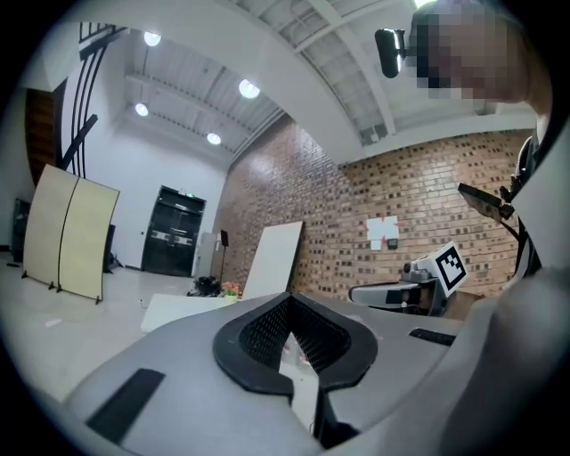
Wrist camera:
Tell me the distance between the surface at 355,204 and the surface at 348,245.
Approx. 0.47 m
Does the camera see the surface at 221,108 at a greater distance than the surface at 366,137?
Yep
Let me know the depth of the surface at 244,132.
Approx. 4.51 m
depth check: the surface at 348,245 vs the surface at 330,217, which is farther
The surface at 330,217
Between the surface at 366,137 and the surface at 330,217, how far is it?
Approx. 1.15 m
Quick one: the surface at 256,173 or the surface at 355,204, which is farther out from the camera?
The surface at 256,173
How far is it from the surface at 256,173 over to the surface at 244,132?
Approx. 2.60 m
